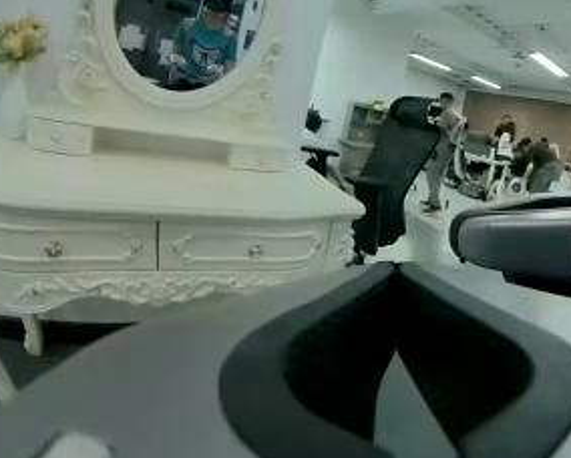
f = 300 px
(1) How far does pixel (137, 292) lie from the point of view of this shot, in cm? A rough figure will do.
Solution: around 69 centimeters
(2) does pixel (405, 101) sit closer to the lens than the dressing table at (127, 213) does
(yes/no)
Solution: no
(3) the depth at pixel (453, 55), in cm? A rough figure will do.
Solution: around 365 centimeters
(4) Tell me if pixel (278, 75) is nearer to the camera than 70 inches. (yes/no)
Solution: yes
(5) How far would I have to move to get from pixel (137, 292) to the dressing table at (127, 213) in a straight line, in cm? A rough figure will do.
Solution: around 18 centimeters
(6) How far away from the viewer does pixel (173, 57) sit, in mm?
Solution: around 835 millimeters
